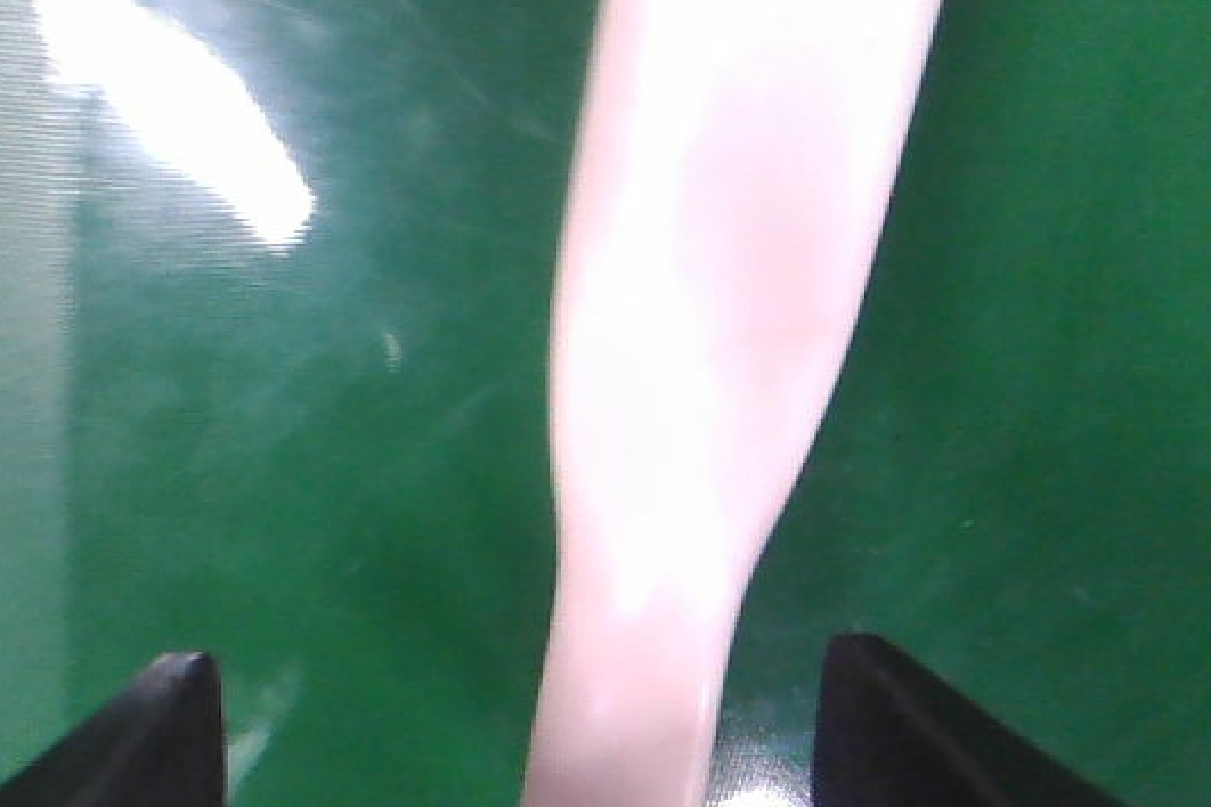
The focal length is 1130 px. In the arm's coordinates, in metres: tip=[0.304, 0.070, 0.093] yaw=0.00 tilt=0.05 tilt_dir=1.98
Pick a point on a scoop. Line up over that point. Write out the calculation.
Scoop: pixel (758, 58)
Spot straight below the gripper: (524, 458)
Gap right in the picture ≈ 0.026 m
Gap up in the picture ≈ 0.069 m
Picture right, in the arm's axes = (cos(yaw), sin(yaw)) = (cos(0.00), sin(0.00)) = (1.000, 0.000)
Picture up, in the arm's axes = (-sin(yaw), cos(yaw)) = (0.000, 1.000)
Move = gap right * picture right + gap up * picture up = 0.026 * (1.000, 0.000) + 0.069 * (0.000, 1.000) = (0.026, 0.069) m
New position = tip + move = (0.304, 0.070) + (0.026, 0.069) = (0.330, 0.139) m
Length of the move = sqrt(0.026^2 + 0.069^2) = 0.074 m
Already lined up (within 0.02 m)? 0.074 >= 0.02, so no
